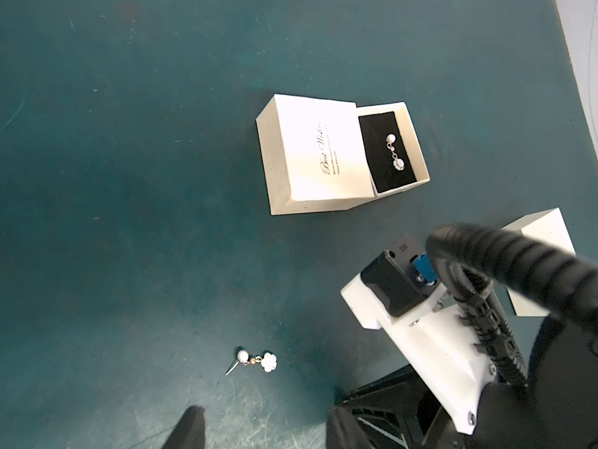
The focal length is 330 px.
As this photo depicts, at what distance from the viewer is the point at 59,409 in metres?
0.167

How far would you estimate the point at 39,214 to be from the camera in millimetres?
182

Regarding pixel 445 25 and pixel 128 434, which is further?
pixel 445 25

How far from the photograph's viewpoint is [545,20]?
24.01 inches

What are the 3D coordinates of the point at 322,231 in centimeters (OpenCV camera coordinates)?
(1.8, 0.6, 28.4)

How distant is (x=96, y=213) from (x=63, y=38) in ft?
0.374

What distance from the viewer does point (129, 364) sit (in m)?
0.189

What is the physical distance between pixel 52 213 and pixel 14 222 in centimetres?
1.9

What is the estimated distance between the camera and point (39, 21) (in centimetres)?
20.5

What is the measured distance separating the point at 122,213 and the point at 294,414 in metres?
0.179

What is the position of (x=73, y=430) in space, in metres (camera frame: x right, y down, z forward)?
(-0.127, 0.108, 0.168)

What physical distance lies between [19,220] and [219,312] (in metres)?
0.130

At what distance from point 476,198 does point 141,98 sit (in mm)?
365

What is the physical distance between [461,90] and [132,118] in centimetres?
38.8

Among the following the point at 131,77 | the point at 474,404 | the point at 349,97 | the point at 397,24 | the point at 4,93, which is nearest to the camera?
the point at 474,404

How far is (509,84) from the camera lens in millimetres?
499

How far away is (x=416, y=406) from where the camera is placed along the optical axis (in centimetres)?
18.4

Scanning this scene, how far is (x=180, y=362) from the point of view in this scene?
204 mm

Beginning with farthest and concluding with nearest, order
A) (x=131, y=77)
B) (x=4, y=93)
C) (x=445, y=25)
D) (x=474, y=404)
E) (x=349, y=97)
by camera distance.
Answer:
(x=445, y=25), (x=349, y=97), (x=131, y=77), (x=4, y=93), (x=474, y=404)

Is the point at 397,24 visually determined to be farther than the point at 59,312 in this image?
Yes

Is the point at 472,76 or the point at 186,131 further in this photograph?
the point at 472,76

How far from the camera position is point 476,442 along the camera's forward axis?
0.552ft

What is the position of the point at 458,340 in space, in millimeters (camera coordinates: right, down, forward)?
(79, 55, 172)
